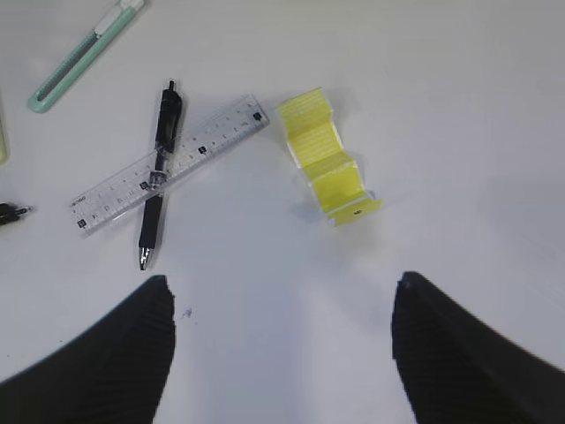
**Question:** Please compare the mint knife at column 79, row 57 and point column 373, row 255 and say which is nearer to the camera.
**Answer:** Point column 373, row 255 is closer to the camera.

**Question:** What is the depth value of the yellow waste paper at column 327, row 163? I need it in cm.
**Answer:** Looks like 31.8 cm.

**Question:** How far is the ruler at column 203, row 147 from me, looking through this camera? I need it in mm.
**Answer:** I'd estimate 329 mm.

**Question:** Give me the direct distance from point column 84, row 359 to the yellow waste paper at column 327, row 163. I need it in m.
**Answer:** About 0.255 m apart.

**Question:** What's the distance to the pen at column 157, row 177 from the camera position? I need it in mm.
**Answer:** Roughly 323 mm from the viewpoint.

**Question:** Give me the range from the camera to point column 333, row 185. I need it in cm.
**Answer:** Roughly 31.2 cm.

